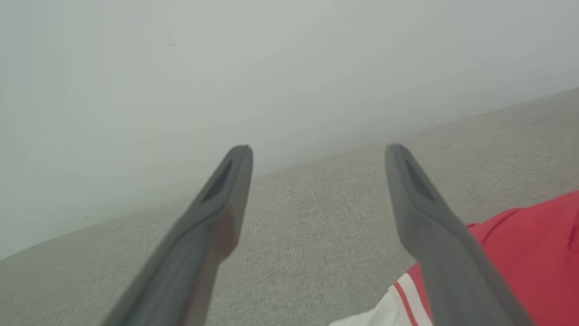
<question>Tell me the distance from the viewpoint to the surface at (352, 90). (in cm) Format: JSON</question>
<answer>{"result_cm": 58.9}</answer>
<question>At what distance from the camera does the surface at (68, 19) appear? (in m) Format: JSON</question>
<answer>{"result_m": 0.486}</answer>
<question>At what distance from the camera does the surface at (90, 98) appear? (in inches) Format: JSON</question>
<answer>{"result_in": 21.3}</answer>
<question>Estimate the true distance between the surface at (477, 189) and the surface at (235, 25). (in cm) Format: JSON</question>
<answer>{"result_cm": 41.3}</answer>
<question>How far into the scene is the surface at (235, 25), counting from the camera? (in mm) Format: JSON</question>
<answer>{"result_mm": 516}</answer>
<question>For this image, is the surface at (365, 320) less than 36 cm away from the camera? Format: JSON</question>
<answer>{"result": true}</answer>
